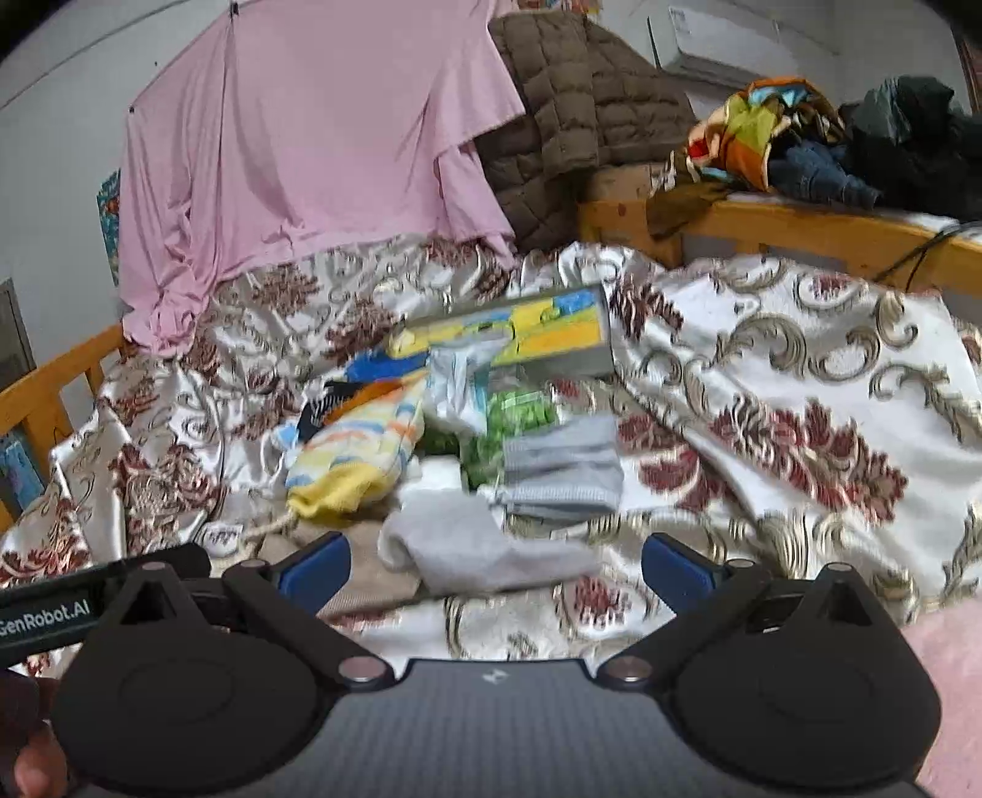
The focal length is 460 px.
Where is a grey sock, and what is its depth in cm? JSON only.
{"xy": [478, 545], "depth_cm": 24.1}
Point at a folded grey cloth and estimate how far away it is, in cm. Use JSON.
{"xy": [561, 465], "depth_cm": 31.7}
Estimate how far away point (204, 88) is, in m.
0.849
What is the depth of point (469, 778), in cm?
3.7
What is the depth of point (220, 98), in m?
0.878
